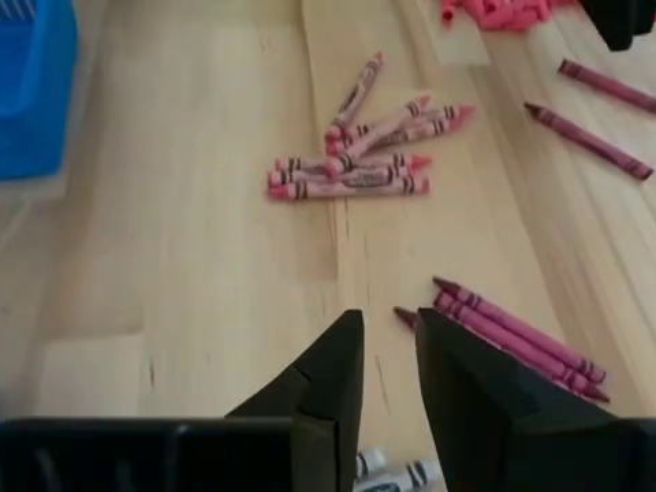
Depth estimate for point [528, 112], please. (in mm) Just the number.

296

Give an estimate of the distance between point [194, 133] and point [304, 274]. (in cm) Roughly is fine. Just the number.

11

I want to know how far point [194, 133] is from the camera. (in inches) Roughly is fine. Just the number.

10

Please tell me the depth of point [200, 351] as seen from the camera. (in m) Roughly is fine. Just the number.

0.20

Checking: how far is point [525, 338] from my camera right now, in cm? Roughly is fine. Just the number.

21

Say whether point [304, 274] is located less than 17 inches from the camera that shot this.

yes

